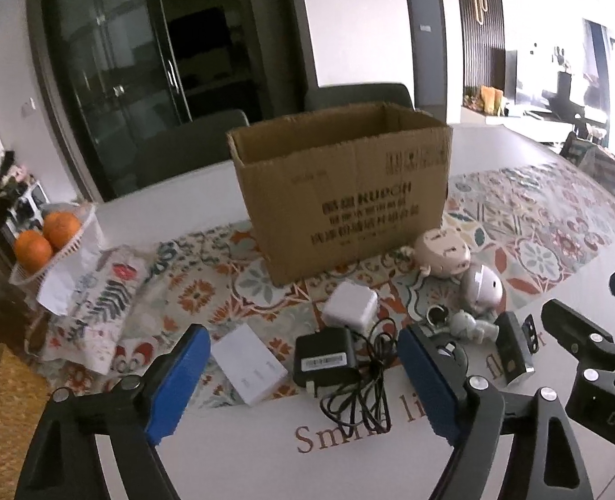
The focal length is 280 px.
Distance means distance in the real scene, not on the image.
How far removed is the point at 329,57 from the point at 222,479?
160.7 centimetres

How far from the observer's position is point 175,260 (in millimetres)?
385

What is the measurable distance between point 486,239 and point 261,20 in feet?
5.344

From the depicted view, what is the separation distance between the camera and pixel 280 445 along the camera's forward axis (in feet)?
0.610

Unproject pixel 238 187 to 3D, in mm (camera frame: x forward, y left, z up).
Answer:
(531, 138, 125)

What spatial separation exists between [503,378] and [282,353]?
222mm

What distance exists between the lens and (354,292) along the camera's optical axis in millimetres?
264

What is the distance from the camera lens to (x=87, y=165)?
128.3cm

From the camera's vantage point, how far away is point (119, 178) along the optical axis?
4.769ft

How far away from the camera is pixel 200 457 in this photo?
0.583 feet

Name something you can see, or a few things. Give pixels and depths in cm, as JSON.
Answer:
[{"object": "white cube charger", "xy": [349, 306], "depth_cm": 25.3}, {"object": "open cardboard box", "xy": [342, 186], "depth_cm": 25.6}, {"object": "flat white box", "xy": [248, 363], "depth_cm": 23.3}, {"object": "patterned tissue pack", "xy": [97, 307], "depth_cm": 25.6}]

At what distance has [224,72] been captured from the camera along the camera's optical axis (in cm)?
135.4

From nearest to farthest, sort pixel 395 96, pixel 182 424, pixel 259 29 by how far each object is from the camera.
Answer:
pixel 182 424 < pixel 395 96 < pixel 259 29

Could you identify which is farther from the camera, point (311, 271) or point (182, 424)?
point (311, 271)

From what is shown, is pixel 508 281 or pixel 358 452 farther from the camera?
pixel 508 281

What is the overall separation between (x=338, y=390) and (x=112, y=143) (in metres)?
1.821

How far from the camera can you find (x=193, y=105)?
4.721ft

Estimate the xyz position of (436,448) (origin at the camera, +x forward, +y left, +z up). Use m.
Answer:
(0.162, -0.106, -0.162)
